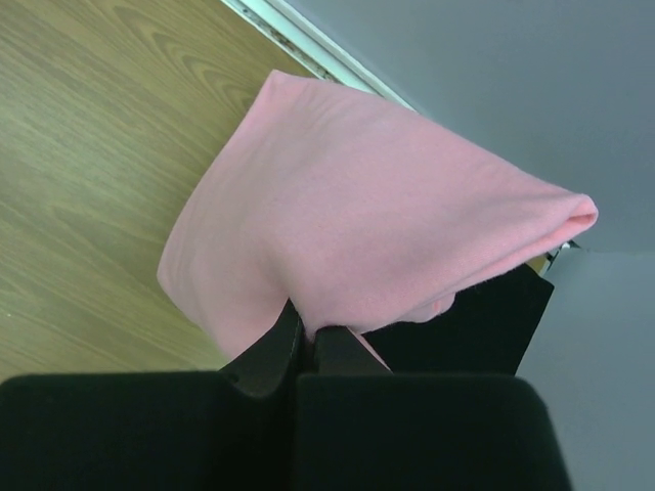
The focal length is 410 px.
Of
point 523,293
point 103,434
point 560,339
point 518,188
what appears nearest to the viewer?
point 103,434

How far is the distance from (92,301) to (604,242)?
0.52 metres

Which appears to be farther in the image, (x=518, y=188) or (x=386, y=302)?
(x=518, y=188)

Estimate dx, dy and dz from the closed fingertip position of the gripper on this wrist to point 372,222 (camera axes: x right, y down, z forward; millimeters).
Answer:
(22, -29, 9)

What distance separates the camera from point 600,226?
42.5 centimetres

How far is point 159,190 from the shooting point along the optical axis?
0.35 metres

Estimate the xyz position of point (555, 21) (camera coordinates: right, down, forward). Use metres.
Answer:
(0.144, -0.144, 0.255)

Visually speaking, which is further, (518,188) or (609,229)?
(609,229)

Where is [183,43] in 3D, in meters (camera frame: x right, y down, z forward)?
(-0.129, -0.182, 0.356)

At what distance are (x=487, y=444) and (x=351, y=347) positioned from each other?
0.06 m

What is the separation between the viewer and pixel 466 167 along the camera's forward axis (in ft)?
0.60

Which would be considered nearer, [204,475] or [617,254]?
[204,475]

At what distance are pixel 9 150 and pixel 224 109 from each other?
17.5 centimetres

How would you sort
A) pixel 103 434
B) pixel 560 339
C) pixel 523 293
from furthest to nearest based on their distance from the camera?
pixel 560 339
pixel 523 293
pixel 103 434

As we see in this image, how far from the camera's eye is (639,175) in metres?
0.33

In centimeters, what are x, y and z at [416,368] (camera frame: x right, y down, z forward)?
(8.0, 11.2, 37.5)

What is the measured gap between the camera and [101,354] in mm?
347

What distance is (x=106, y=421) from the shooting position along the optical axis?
0.03 meters

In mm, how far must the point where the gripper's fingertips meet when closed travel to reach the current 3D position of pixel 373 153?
86

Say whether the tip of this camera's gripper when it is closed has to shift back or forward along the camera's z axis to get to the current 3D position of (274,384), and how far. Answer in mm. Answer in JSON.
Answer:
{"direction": "back", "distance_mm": 82}

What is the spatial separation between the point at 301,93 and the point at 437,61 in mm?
133

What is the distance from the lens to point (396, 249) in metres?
0.14

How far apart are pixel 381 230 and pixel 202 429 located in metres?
0.13

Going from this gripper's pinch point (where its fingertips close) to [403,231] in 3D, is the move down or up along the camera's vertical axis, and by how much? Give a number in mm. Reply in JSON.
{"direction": "up", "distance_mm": 26}

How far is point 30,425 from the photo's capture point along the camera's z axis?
32 mm

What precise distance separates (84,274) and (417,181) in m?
0.30

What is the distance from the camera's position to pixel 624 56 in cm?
24.8
